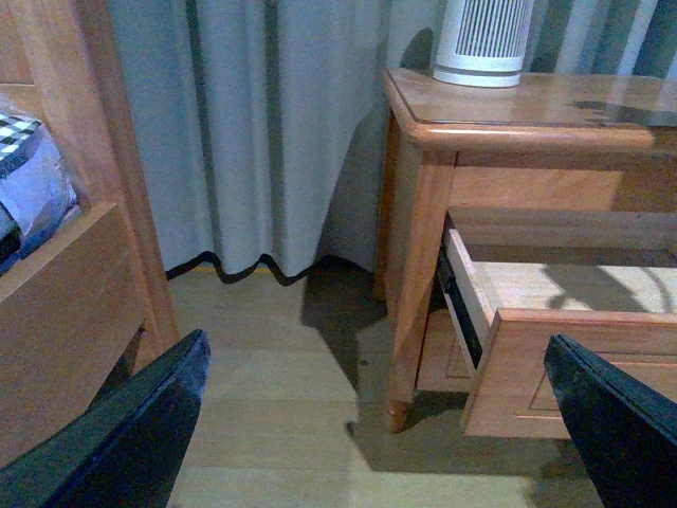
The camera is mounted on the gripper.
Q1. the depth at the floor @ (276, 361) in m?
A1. 0.789

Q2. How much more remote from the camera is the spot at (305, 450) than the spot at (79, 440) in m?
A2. 0.567

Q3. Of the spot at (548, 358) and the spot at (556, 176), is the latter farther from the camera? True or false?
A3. true

